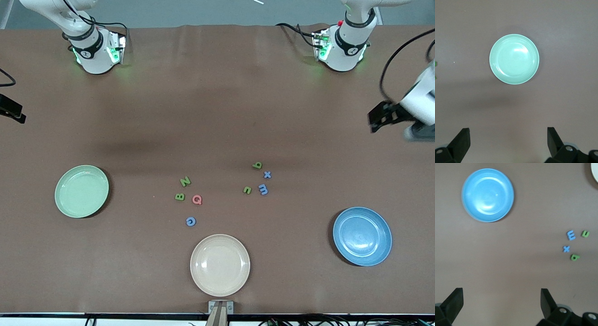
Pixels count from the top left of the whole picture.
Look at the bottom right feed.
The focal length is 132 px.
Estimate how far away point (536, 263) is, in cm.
56.5
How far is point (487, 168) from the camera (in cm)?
49.1
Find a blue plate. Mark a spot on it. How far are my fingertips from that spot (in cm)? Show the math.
Where the fingertips would meet: at (502, 295), depth ≈ 16.4 cm
Blue plate: at (487, 195), depth ≈ 52.5 cm
Forward = object depth − fingertip depth = 52.5 − 16.4 = 36.1 cm
Right of the fingertips ≈ -7.9 cm
Down from the fingertips ≈ -26.4 cm
Total distance = √(forward² + right² + down²) = √(36.1² + (-7.9)² + (-26.4)²) = 45.4 cm
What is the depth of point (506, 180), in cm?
49.9
